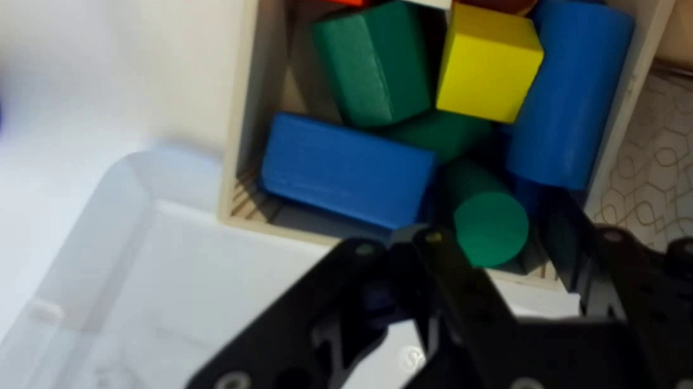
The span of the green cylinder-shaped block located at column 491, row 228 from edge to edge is 2.3 cm.
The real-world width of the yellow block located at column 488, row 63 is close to 3.2 cm.
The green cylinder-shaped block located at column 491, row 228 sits 16.2 cm from the camera.
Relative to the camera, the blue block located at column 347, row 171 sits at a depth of 15.9 cm.
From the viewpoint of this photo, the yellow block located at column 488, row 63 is 15.1 cm away.
